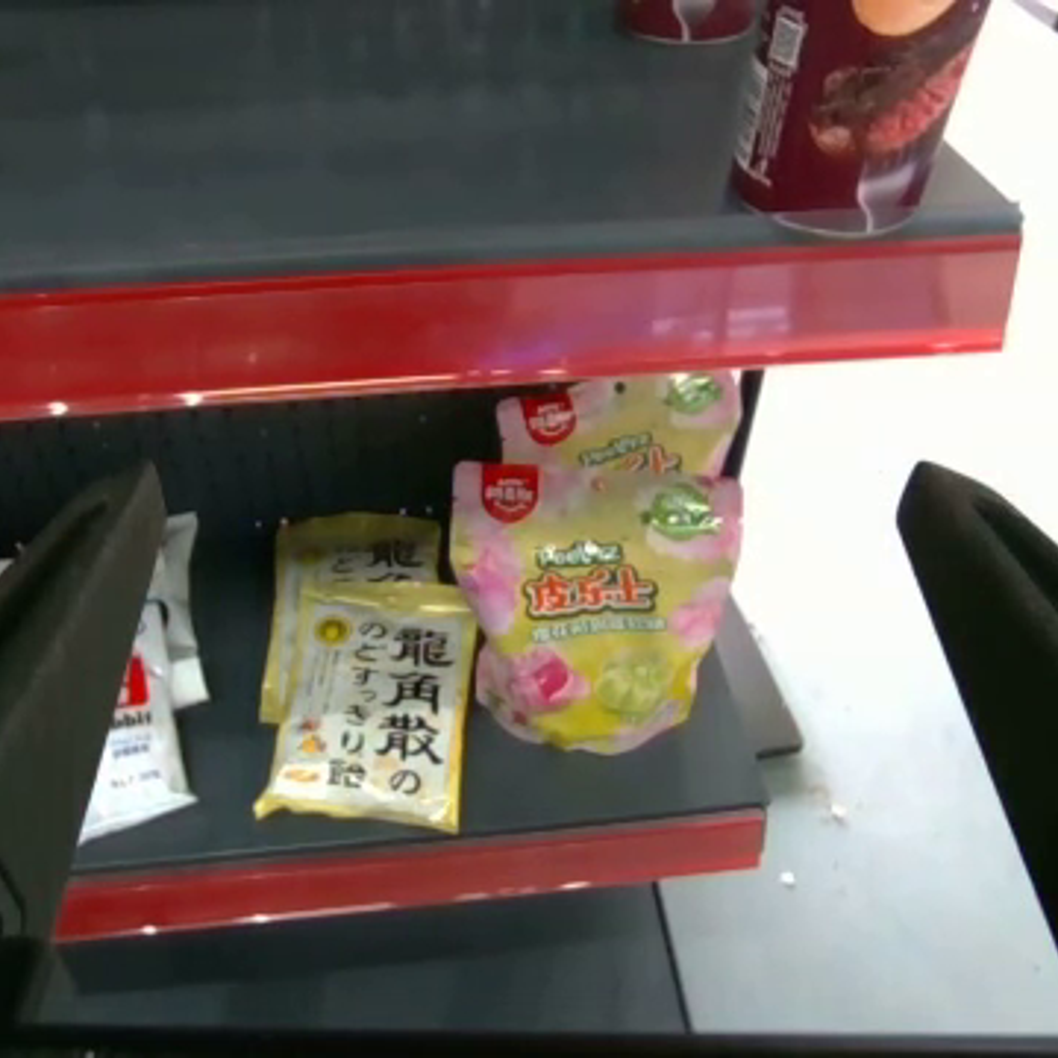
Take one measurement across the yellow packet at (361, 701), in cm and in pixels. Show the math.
Actual size ≈ 12.2 cm
Opposite edges: (292, 694), (465, 712)
Size in pixels = √((465 − 292)² + (712 − 694)²) = 174 px
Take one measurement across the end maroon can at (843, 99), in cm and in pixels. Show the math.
Actual size ≈ 6.5 cm
Opposite edges: (747, 73), (945, 128)
Size in pixels = √((945 − 747)² + (128 − 73)²) = 205 px
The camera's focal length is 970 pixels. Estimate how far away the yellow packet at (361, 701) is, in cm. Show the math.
Distance from the camera = focal length × actual size / size in pixels = 970 × 12.2 / 174 = 68.0 cm
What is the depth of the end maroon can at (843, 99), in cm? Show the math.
Distance from the camera = focal length × actual size / size in pixels = 970 × 6.5 / 205 = 30.8 cm
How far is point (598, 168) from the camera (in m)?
0.362
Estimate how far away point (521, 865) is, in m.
0.659
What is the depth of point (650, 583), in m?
0.603
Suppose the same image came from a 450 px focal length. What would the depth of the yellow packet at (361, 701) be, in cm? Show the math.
Distance from the camera = focal length × actual size / size in pixels = 450 × 12.2 / 174 = 31.6 cm
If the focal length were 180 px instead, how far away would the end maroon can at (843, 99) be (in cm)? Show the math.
Distance from the camera = focal length × actual size / size in pixels = 180 × 6.5 / 205 = 5.7 cm
